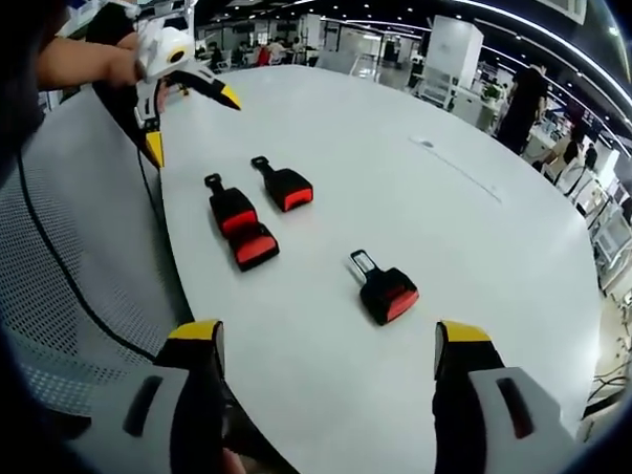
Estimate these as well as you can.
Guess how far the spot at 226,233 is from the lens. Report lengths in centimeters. Roughly 25.9 centimetres
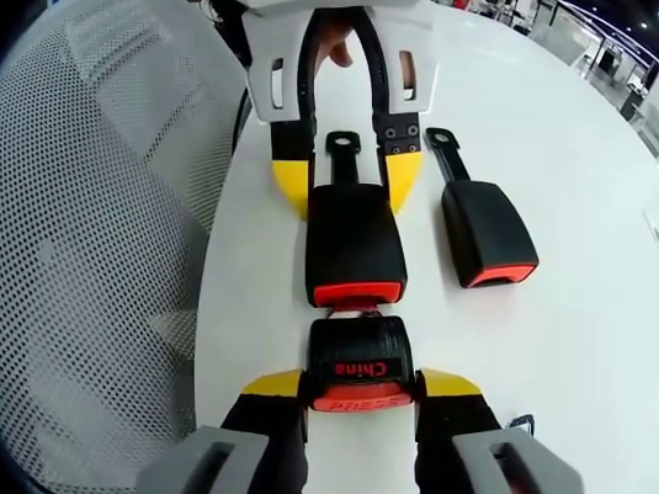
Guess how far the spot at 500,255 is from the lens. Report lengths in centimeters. Roughly 12.6 centimetres
